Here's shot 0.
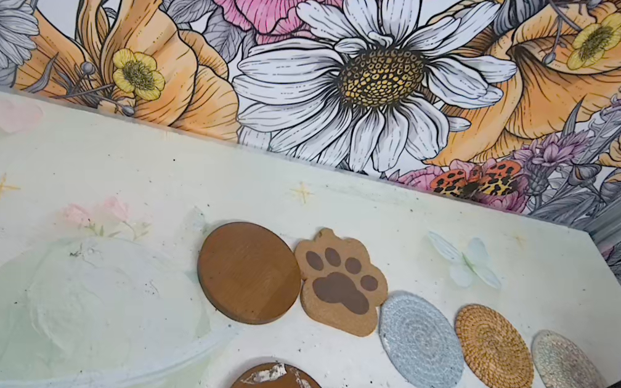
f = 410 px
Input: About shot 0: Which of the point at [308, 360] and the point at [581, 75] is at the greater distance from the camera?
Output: The point at [581, 75]
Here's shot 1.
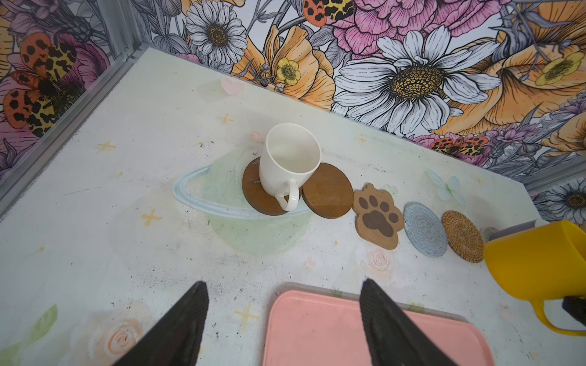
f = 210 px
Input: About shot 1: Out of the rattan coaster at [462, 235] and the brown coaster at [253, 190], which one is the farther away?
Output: The rattan coaster
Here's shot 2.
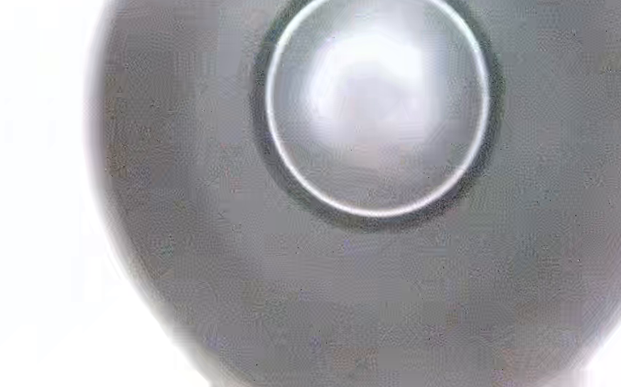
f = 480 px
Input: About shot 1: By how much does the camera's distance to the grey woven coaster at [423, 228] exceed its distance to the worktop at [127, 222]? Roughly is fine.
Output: 146 mm
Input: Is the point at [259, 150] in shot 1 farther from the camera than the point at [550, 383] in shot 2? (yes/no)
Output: Yes
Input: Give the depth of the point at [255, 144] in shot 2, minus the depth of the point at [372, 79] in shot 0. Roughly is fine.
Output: -394 mm
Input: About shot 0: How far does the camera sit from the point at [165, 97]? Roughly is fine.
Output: 507 mm
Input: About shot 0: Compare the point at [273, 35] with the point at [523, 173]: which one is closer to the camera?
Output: The point at [273, 35]
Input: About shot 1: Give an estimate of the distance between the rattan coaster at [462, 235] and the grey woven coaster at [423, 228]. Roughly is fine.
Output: 110 mm
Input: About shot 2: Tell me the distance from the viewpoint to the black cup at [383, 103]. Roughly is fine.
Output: 149 mm
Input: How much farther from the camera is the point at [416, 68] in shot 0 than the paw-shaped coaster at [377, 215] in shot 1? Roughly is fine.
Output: 128 mm
